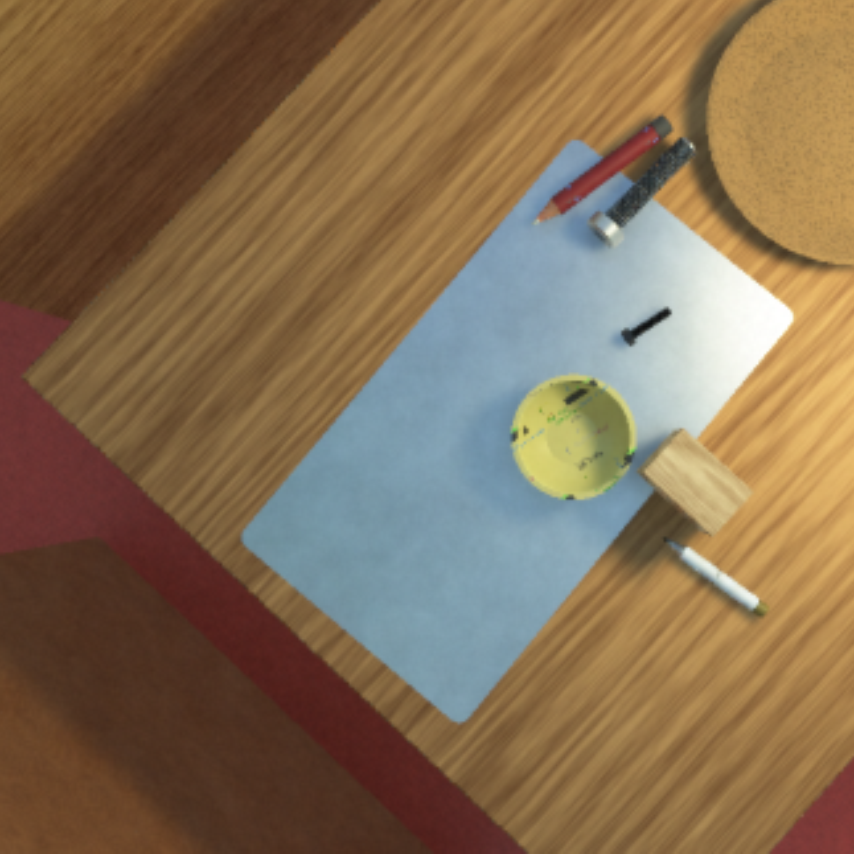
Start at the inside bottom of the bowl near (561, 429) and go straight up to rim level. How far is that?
Roughly 0.033 m.
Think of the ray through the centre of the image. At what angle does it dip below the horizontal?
Roughly 85°.
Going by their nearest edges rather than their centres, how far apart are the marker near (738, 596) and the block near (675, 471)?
Roughly 0.016 m.
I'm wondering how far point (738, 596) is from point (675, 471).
Roughly 0.126 m.
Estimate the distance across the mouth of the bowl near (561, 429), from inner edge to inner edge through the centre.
Roughly 0.088 m.
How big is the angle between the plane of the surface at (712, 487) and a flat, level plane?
Roughly 0°.
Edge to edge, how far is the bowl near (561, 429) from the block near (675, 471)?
Roughly 0.009 m.
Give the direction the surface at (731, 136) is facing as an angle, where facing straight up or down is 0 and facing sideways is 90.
Roughly 31°.
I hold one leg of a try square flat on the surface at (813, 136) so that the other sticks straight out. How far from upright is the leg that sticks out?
Roughly 0°.
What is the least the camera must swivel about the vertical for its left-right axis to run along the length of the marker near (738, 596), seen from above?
Roughly 37°.
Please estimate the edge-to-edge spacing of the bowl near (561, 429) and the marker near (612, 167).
Roughly 0.129 m.
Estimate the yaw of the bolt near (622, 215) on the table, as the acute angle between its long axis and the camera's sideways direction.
Roughly 46°.
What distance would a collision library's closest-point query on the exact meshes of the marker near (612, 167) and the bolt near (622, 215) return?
Roughly 0.009 m.
